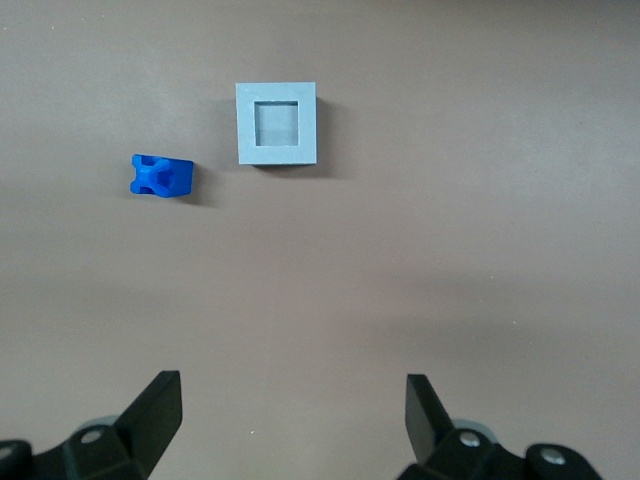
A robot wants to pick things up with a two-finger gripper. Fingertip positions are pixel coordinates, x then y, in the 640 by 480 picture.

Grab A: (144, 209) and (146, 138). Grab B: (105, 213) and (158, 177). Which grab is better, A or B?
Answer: A

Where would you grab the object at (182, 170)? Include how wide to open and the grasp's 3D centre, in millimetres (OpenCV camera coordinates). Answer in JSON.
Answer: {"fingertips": [[138, 206], [175, 145]], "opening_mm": 88, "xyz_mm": [-203, -78, 464]}

